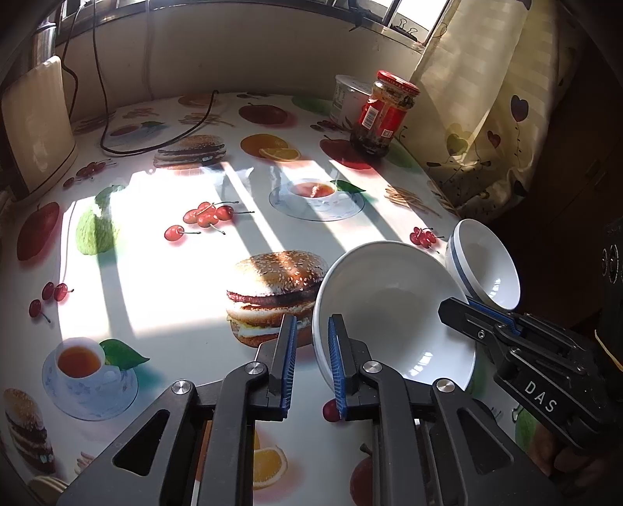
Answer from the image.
Tell me how far it is between the white deep plate at 389,307 and the point at 486,268. Tell me briefly.
Looks like 18.2 cm.

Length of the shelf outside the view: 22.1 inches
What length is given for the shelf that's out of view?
22.1 inches

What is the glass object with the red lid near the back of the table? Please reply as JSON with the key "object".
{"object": "jar"}

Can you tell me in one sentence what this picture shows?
Black grippers hold white bowls over a sunlit table covered with a food-patterned print, with a jar and a curtain near the window behind.

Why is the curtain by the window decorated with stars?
It has hearts, not stars.

